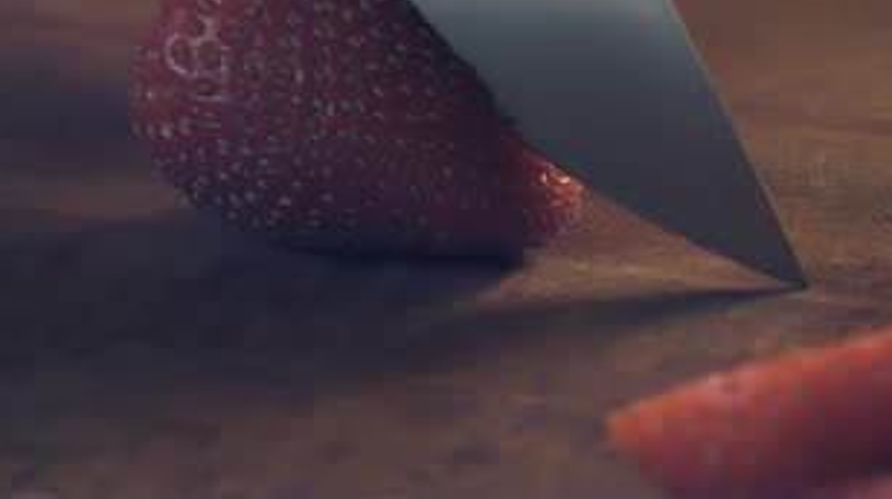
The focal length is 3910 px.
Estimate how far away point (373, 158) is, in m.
0.341
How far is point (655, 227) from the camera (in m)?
0.354
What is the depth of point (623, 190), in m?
0.350
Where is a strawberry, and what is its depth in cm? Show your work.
Location: (332, 111)
Edges: (152, 24), (559, 233)
Size in the image = sqrt((559 - 152)^2 + (233 - 24)^2) = 458 px
Actual size ≈ 4.0 cm
Distance = focal length * actual size / size in the image = 3910 * 4.0 / 458 = 34.1 cm
